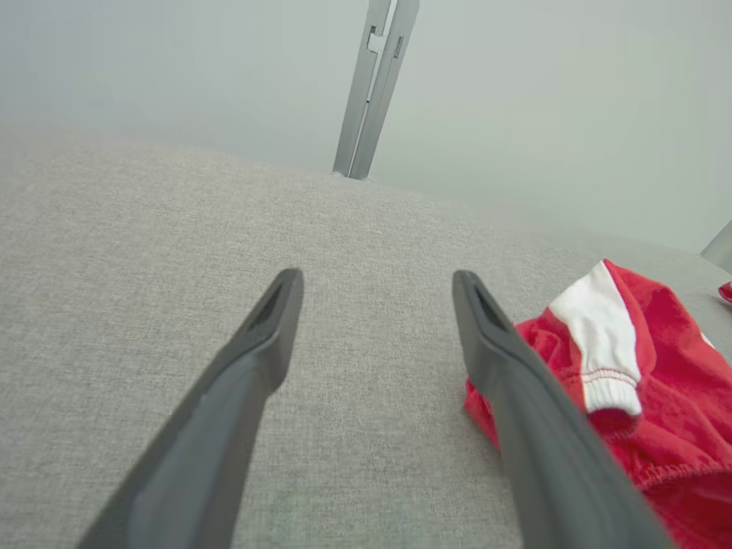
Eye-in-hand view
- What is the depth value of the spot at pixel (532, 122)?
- 0.719 m
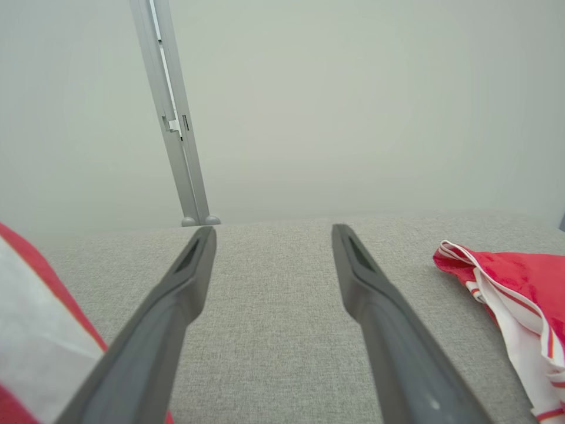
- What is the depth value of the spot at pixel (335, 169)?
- 0.721 m
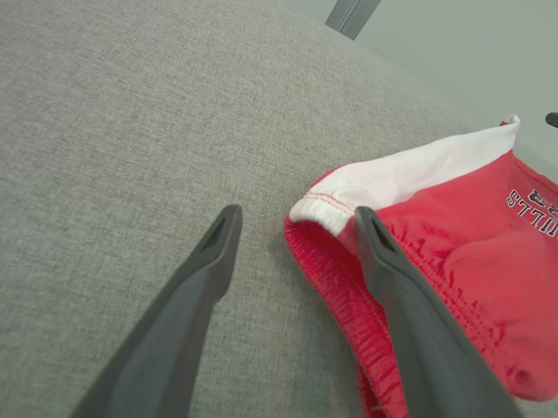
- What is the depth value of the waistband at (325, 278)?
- 0.117 m
